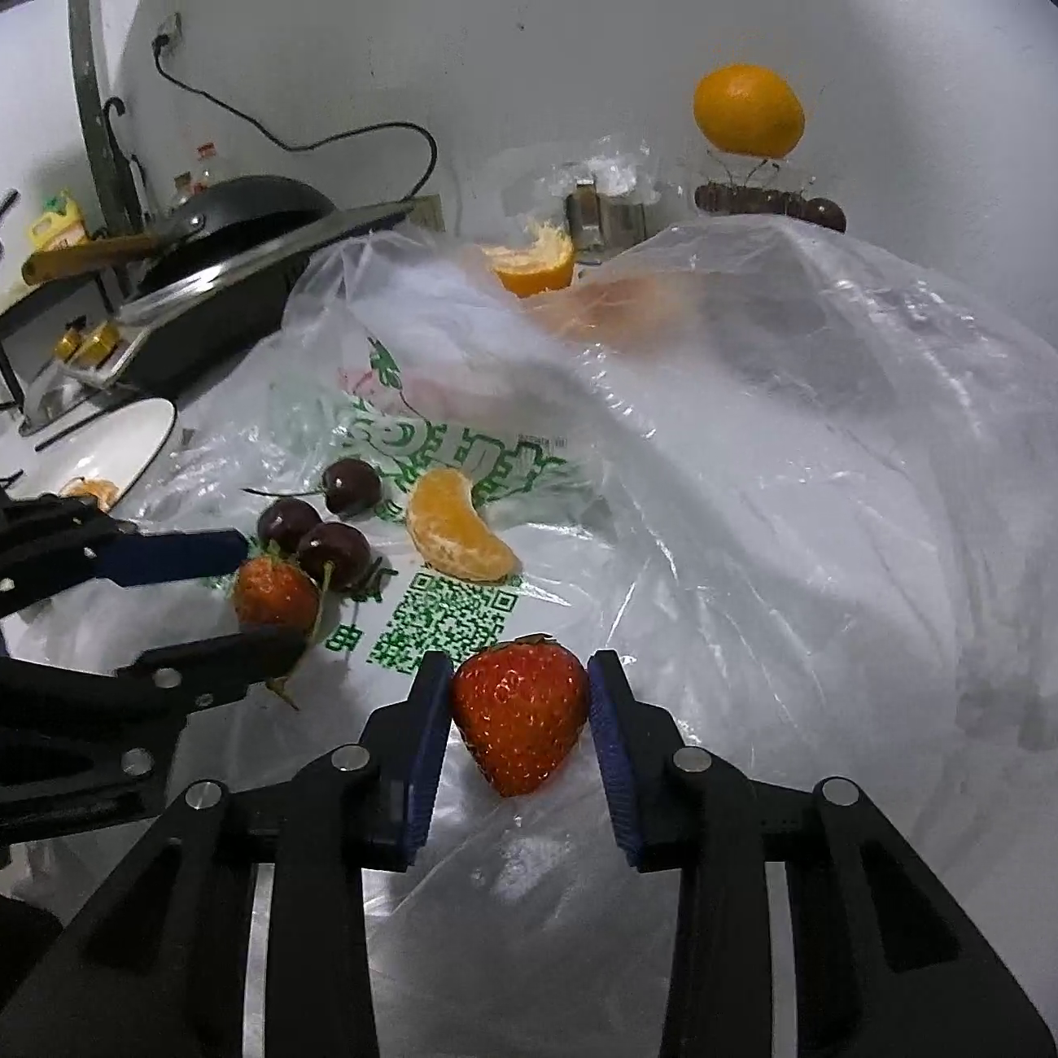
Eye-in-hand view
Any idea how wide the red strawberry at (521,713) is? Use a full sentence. Measured across, the red strawberry at (521,713) comes to 0.033 m.
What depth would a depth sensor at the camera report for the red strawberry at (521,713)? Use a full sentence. The z-distance from the camera to the red strawberry at (521,713) is 0.106 m.
